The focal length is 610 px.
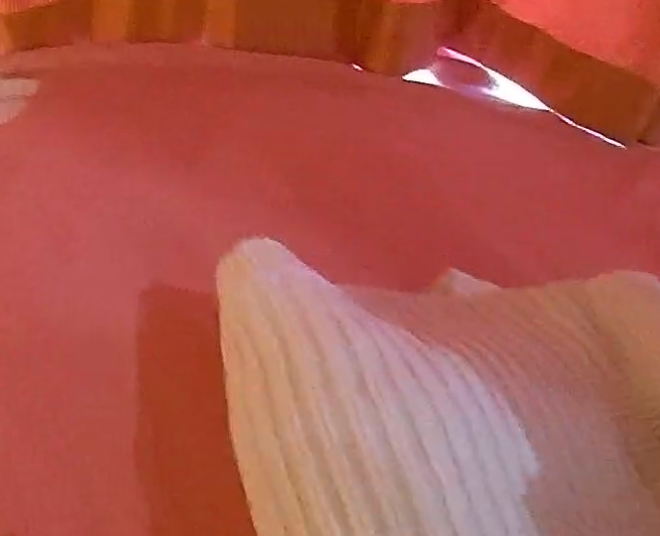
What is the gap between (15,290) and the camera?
0.938 feet

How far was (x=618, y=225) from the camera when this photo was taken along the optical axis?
39.8 centimetres

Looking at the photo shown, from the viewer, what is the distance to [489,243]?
1.167 ft

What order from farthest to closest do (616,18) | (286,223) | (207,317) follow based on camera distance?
(616,18) → (286,223) → (207,317)

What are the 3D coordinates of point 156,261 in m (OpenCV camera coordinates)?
(-0.090, -0.006, 0.310)

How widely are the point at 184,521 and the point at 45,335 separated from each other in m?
0.12

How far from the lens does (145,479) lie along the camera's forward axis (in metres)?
0.21

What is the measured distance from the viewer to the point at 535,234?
372 millimetres

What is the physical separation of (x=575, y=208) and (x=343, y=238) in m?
0.18

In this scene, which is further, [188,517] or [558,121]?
[558,121]

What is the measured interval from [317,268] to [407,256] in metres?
0.05

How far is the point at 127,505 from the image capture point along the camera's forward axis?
0.674ft

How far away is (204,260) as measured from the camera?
1.030 feet

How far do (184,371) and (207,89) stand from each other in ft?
0.90

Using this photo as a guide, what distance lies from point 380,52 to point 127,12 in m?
0.21

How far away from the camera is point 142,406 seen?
241 mm

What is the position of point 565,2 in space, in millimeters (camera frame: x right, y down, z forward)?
(185, -233, 455)

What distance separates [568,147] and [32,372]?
422 mm

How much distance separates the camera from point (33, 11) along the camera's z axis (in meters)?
0.43

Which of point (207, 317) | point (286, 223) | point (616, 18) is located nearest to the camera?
point (207, 317)

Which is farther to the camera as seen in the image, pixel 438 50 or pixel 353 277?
pixel 438 50

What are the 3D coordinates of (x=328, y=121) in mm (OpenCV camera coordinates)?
(-3, -108, 440)
